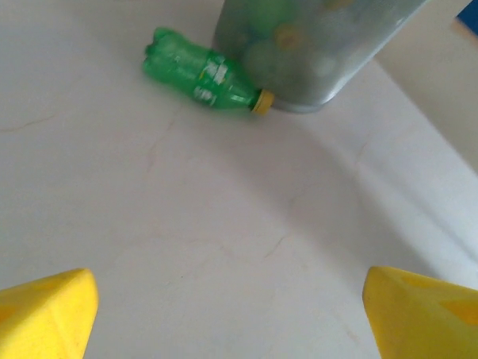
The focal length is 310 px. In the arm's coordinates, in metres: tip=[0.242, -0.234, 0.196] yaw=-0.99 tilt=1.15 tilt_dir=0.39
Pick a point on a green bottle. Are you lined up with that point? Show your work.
Green bottle: pixel (214, 80)
Where the gripper would land if lowered vertically: (137, 356)
Error right in the picture ≈ 0.034 m
Error up in the picture ≈ 0.268 m
Picture right, in the arm's axes = (cos(yaw), sin(yaw)) = (cos(-0.99), sin(-0.99)) = (0.549, -0.836)
Picture up, in the arm's axes = (-sin(yaw), cos(yaw)) = (0.836, 0.549)
Move = error right * picture right + error up * picture up = 0.034 * (0.549, -0.836) + 0.268 * (0.836, 0.549) = (0.243, 0.119) m
Goal = tip + move = (0.242, -0.234) + (0.243, 0.119) = (0.485, -0.115) m
Distance to move = sqrt(0.243^2 + 0.119^2) = 0.271 m
Lined up (within 0.02 m)? 0.271 >= 0.02, so no
